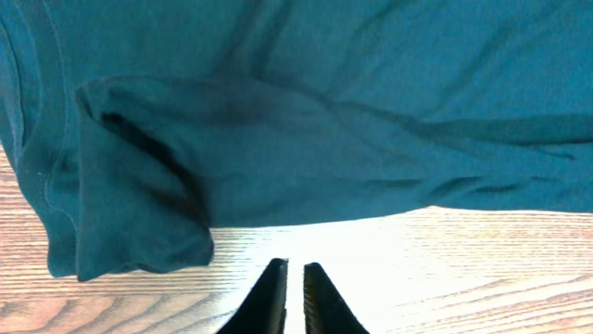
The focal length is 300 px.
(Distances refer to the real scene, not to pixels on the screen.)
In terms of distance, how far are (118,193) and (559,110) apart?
285mm

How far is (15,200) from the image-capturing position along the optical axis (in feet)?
0.615

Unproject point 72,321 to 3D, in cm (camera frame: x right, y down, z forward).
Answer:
(-15.6, 10.6, 20.6)

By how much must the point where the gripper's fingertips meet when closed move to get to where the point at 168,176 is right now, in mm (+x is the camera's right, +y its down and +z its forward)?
(-65, -29, 58)

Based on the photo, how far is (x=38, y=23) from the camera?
17.0cm

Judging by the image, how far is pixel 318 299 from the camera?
68 mm

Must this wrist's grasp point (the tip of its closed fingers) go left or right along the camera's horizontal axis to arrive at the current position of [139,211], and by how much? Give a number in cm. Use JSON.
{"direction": "left", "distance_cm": 7.1}

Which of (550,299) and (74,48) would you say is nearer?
(74,48)

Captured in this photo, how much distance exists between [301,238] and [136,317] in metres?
0.129

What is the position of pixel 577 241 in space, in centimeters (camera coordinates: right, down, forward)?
(22.4, 5.9, 23.9)

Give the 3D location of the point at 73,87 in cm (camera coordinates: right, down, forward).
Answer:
(-13.4, -4.8, 17.9)

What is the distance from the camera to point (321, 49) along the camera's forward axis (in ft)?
0.624

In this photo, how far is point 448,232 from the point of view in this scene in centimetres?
22.5

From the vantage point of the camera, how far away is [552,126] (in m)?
0.217

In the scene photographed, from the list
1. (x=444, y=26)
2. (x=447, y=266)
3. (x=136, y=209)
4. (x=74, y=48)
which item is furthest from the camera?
(x=447, y=266)

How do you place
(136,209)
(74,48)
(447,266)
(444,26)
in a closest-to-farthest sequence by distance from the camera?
1. (136,209)
2. (74,48)
3. (444,26)
4. (447,266)

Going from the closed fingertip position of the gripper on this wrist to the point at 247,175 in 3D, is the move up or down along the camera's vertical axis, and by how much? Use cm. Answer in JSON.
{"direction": "up", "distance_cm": 2.9}

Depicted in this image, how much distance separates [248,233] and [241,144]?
0.062 metres

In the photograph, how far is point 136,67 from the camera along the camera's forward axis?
7.11 inches

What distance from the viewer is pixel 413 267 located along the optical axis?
0.227 metres

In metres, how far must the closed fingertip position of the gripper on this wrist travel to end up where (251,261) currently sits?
0.125

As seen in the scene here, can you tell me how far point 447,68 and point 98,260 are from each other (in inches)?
9.02

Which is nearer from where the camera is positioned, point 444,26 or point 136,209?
point 136,209

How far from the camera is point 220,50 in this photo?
18.4 cm

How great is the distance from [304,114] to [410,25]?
3.50 inches

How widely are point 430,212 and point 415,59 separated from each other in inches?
4.26

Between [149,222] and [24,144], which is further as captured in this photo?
[24,144]
